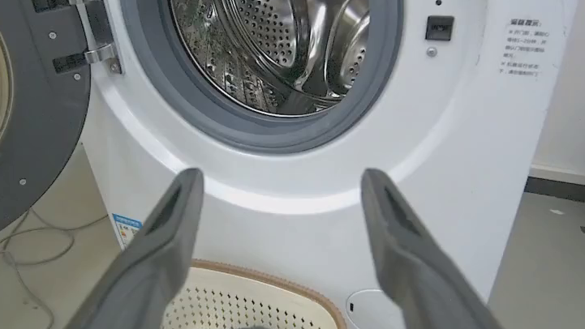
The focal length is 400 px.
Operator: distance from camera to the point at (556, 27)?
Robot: 12.3 in
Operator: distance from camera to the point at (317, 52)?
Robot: 31.9 in
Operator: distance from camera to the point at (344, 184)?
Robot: 19.2 in
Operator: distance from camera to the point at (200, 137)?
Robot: 21.4 in
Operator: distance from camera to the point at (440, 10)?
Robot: 13.9 in
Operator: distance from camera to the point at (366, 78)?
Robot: 16.1 in
